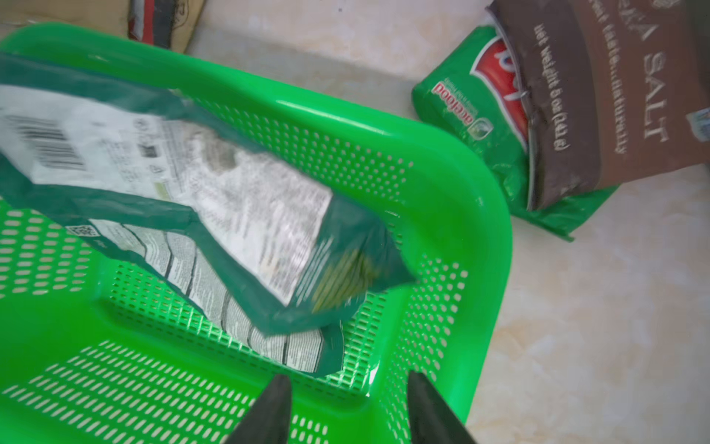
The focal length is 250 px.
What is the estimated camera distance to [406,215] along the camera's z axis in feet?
0.730

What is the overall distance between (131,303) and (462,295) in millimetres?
317

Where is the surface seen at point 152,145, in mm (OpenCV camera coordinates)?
(-108, -46, 136)

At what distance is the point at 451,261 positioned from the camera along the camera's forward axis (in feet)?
0.575

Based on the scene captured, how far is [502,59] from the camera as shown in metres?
0.204

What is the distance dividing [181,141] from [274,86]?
0.061m

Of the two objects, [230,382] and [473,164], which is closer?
[473,164]

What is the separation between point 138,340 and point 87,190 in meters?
0.159

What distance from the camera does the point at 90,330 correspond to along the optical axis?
0.238m

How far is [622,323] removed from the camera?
0.222m

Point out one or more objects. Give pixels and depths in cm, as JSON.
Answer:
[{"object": "light-green bag", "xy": [475, 126], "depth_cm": 21.0}]

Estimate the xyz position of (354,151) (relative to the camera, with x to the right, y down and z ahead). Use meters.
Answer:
(0.003, -0.053, 0.167)

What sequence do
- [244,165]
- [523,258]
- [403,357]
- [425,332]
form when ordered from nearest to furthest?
1. [244,165]
2. [425,332]
3. [403,357]
4. [523,258]

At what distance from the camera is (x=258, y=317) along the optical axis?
0.159 m

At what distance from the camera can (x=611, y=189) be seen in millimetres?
202

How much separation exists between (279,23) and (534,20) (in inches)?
8.81

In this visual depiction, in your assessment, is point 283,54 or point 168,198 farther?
point 283,54

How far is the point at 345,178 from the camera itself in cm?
20.6
